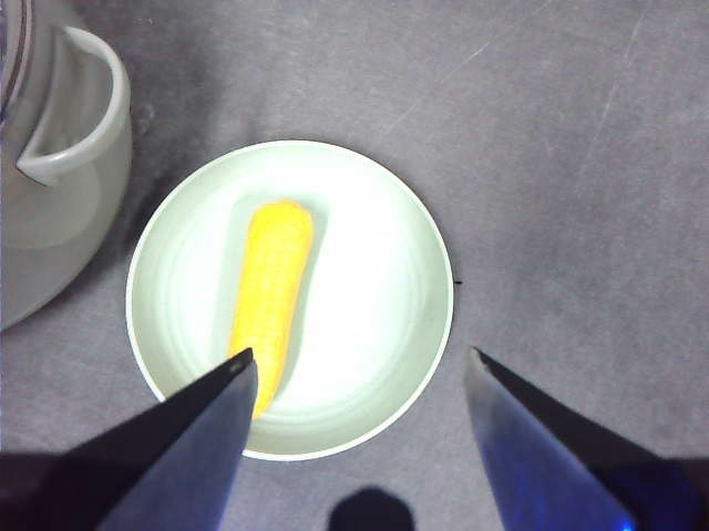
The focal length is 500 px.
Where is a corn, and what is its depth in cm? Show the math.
Pixel: (279, 238)
Edges: (237, 302), (292, 313)
Size in the image = √((292 − 237)² + (313 − 302)²) = 56 px
Actual size ≈ 3.3 cm
Distance from the camera = focal length × actual size / size in the image = 500 × 3.3 / 56 = 29.5 cm
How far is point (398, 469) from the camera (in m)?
0.32
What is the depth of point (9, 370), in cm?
31.3
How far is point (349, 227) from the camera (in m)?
0.34
